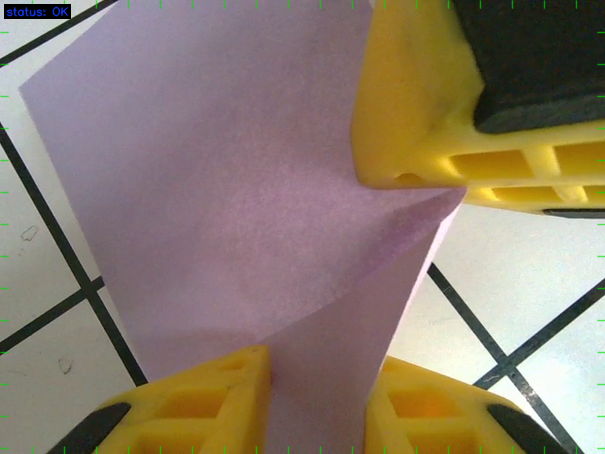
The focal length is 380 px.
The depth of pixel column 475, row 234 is 5 in.
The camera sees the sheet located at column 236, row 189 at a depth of 5 in.
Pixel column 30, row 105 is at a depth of 6 in.
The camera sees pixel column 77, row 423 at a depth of 5 in.
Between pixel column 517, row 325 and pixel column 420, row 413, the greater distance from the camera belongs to pixel column 517, row 325.
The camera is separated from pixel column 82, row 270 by 5 in.
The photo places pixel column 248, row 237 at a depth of 5 in.
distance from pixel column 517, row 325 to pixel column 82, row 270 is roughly 6 in
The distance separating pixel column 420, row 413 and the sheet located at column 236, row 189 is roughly 3 in.
